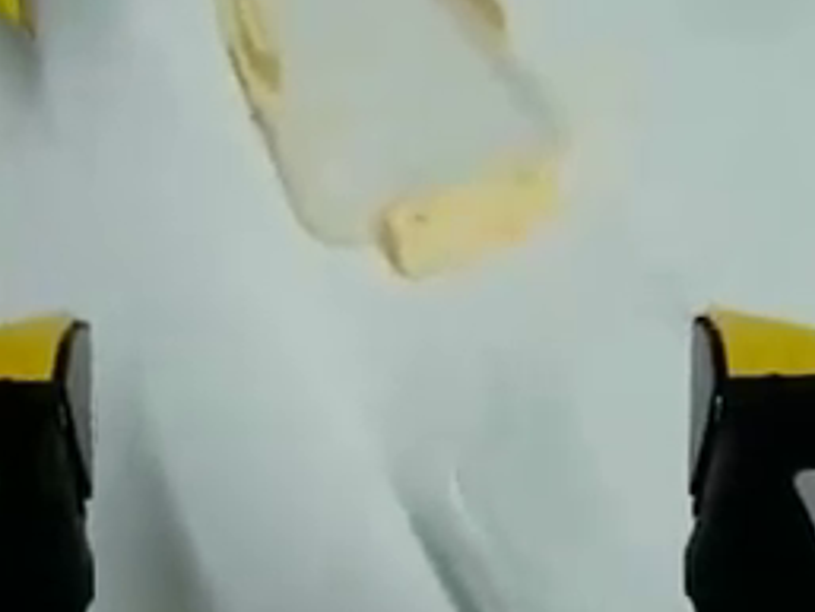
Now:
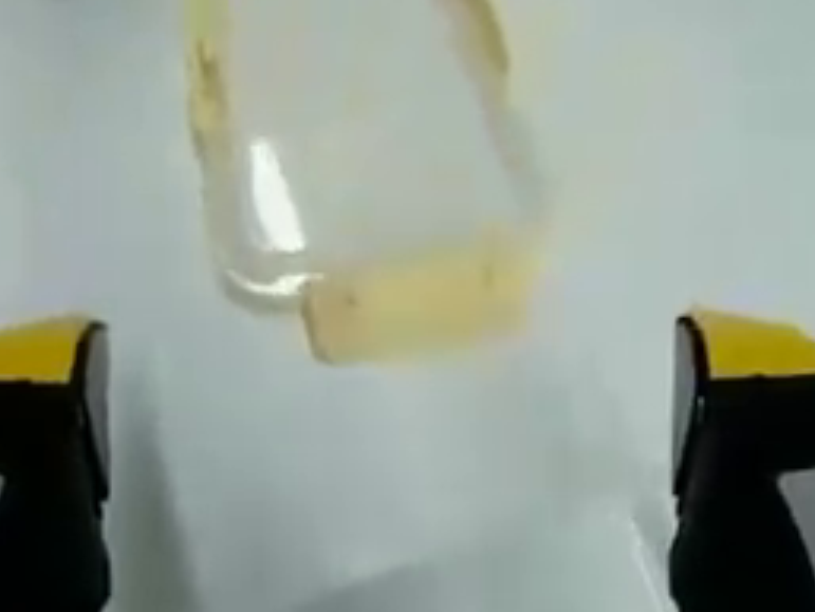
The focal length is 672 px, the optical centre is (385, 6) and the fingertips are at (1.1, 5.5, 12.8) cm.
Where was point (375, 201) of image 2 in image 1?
[416, 145]
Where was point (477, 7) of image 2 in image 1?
out of view
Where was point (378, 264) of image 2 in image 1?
[436, 189]
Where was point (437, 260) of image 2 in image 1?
[480, 180]
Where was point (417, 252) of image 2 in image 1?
[462, 176]
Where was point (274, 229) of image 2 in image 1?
[338, 178]
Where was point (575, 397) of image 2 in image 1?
[617, 283]
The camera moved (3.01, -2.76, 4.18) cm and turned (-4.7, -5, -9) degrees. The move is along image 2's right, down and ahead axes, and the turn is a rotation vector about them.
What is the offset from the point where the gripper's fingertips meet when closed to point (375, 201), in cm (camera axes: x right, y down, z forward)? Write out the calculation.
Same point in image 1: (416, 145)
Lens distortion: small
With the camera's turn undone = (416, 145) rotated by (4.7, 5, 9) degrees = (456, 97)
Parallax in y = 97 − 201 = -104 px
Pixels from centre = 97 − 6 = 91 px
Depth = (focal length × move down − pixels from centre × move ahead) / parallax = (672 × (-2.76) − 91 × 4.18) / (-104) = (-1854.72 − 380.38) / (-104) = -2235.1 / (-104) = 21.5 cm
Right of the camera ≈ -0.3 cm
Down from the camera ≈ 6.4 cm
Offset = (right, down, depth) − fingertips = (-0.3, 6.4, 21.5) − (1.1, 5.5, 12.8) = (-1.4, 0.9, 8.7) cm
Between the fingers? no
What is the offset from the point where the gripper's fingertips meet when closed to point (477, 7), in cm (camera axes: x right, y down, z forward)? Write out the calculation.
Same point in image 1: out of view, so can't triangulate
Depth by eye ≈ 26.4 cm
Right of the camera = (x − centre x) × depth / focal length = (477 − 385) × 26.4 / 672 = 3.6 cm
Down from the camera = (y − centre y) × depth / focal length = (7 − 6) × 26.4 / 672 = 0.0 cm
Offset = (right, down, depth) − fingertips = (3.6, 0.0, 26.4) − (1.1, 5.5, 12.8) = (2.5, -5.5, 13.6) cm
Between the fingers? no
